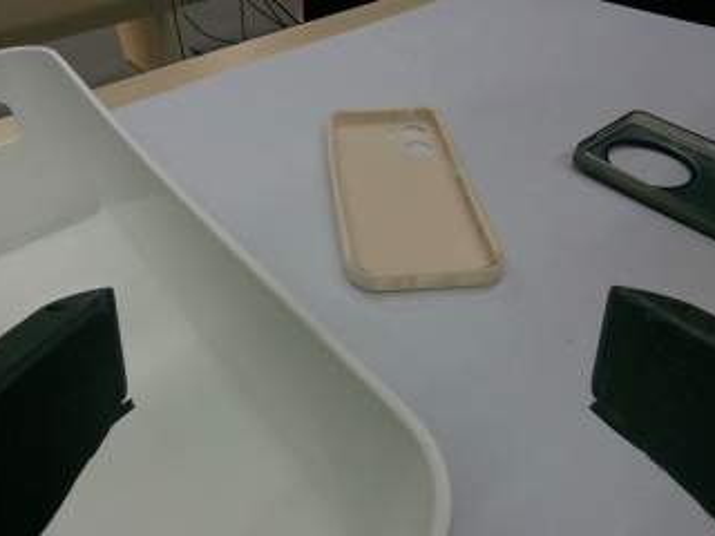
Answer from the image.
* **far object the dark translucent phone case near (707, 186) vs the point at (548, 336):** the dark translucent phone case near (707, 186)
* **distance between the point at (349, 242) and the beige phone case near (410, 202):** 52 mm
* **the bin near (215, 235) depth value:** 136 mm
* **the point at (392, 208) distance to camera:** 291 mm
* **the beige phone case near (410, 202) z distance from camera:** 296 mm
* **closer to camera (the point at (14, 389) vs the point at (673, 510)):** the point at (14, 389)
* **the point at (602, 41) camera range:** 479 mm
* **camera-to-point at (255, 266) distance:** 126 mm
